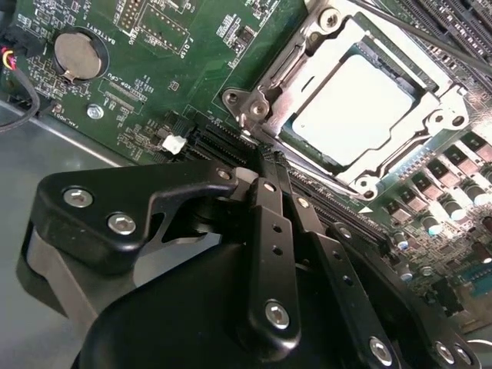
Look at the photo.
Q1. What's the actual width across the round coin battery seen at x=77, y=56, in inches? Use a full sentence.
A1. A grasp on the round coin battery seen at x=77, y=56 requires a jaw opening of about 1.0 in.

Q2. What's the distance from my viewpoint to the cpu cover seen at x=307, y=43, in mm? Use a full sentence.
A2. From the viewpoint of this photo, the cpu cover seen at x=307, y=43 is 126 mm away.

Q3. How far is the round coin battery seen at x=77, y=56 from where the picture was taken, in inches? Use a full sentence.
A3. The round coin battery seen at x=77, y=56 appears at a camera distance of 5.2 in.

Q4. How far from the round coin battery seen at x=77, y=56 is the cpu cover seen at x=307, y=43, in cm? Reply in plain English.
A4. Straight-line distance, the cpu cover seen at x=307, y=43 to the round coin battery seen at x=77, y=56: 9.9 cm.

